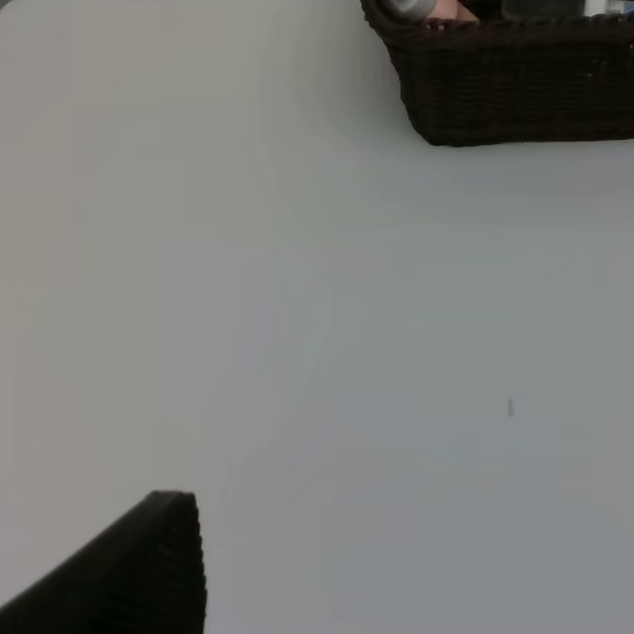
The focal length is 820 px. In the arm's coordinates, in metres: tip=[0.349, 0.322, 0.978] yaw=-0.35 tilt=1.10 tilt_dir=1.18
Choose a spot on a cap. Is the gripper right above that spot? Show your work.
Cap: pixel (421, 6)
Going straight down, the gripper lands: below the image
Gap right in the image ≈ 0.005 m
Gap up in the image ≈ 0.337 m
Image right, in the arm's axes = (cos(yaw), sin(yaw)) = (cos(-0.35), sin(-0.35)) = (0.939, -0.343)
Image up, in the arm's axes = (-sin(yaw), cos(yaw)) = (0.343, 0.939)
Move = gap right × image right + gap up × image up = 0.005 × (0.939, -0.343) + 0.337 × (0.343, 0.939) = (0.120, 0.315) m
Target = tip + move = (0.349, 0.322) + (0.120, 0.315) = (0.469, 0.637) m
Distance to move = √(0.120² + 0.315²) = 0.337 m
Lined up (within 0.02 m)? 0.337 ≥ 0.02, so no
